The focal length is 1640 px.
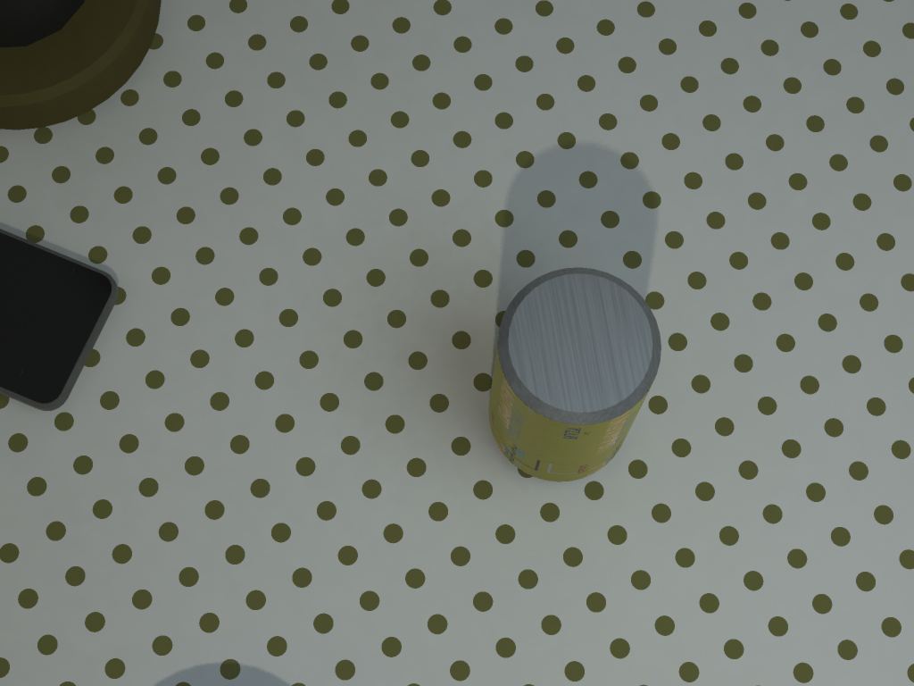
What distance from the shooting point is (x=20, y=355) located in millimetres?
769

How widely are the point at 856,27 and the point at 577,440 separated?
29.6cm

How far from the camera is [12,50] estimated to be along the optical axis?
2.569 feet

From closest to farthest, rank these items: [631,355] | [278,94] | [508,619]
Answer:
[631,355]
[508,619]
[278,94]

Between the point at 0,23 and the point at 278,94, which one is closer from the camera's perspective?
the point at 0,23

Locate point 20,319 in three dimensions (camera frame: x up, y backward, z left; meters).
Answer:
(0.011, -0.774, 0.207)

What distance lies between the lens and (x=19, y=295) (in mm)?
777

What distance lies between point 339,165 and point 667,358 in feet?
0.611

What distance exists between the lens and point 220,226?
79.7 centimetres

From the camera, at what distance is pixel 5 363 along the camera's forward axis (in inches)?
30.21

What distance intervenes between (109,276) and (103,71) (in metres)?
0.099

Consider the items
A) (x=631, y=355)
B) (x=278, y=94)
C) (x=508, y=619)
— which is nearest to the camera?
(x=631, y=355)

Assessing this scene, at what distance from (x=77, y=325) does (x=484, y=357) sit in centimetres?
19.3

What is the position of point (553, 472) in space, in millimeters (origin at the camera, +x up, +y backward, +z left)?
(-59, -741, -44)

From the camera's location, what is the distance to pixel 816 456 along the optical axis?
0.769 meters

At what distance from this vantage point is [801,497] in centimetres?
76.3

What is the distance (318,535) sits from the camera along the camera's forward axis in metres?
0.755

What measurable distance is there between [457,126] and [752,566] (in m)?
0.258

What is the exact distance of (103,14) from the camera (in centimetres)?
78.9

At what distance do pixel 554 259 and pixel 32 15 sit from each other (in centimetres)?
27.2

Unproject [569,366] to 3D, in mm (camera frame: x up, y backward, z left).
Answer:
(-9, -652, -45)

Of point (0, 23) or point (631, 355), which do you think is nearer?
point (631, 355)
